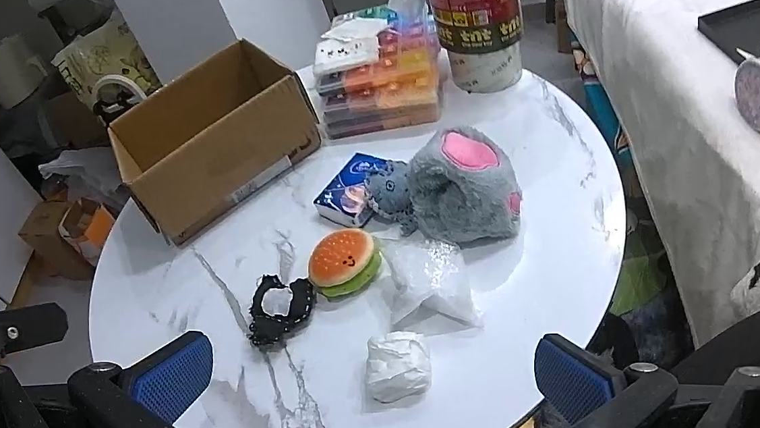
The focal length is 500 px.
Suppose the grey fuzzy paw plush at (464, 188) slid a tiny bit right within the picture. Would its on-screen distance from the burger plush at (344, 264) grow?
Answer:
yes
After mirroring the image horizontally, which of the two has the smaller x coordinate, the grey fuzzy paw plush at (464, 188) or the burger plush at (344, 264)?
Answer:
the grey fuzzy paw plush
Does the cardboard box at (235, 121) need a smaller clear spot on the shelf than the burger plush at (344, 264) before the robot sets it down?
Answer:
no
